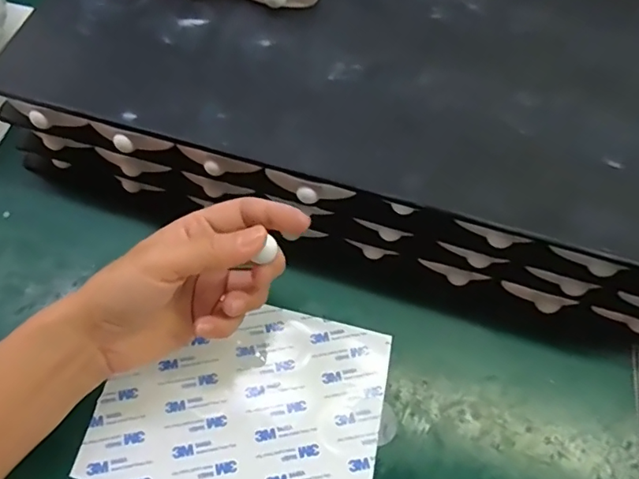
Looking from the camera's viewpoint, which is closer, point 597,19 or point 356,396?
point 356,396

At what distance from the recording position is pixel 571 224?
12.75 inches

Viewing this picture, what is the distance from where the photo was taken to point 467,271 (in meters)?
0.37

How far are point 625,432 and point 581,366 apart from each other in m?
0.04

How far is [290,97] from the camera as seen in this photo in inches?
13.42

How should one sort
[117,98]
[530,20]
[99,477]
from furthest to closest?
1. [530,20]
2. [117,98]
3. [99,477]

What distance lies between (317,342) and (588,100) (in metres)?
0.24

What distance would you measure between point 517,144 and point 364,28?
13.5cm

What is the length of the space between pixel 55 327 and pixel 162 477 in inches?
4.43

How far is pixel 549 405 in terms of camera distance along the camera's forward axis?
0.36 meters

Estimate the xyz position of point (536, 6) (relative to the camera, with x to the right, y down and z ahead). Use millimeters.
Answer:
(155, -170, 415)

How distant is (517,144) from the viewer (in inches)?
13.67

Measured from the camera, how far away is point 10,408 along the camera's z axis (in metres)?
0.26

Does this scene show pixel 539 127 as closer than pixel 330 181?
No

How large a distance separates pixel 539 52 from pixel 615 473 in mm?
278

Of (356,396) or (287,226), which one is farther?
(356,396)

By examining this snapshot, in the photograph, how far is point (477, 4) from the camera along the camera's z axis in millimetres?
412

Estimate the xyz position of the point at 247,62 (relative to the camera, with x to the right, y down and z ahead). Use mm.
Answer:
(-50, -117, 349)

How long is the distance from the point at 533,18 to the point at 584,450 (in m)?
0.30

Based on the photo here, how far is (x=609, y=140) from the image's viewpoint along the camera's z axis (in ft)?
1.17

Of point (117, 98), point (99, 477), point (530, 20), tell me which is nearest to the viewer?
point (99, 477)

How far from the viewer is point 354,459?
1.044ft

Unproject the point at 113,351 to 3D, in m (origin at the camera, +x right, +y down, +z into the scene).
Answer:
(-0.113, 0.062, 0.272)
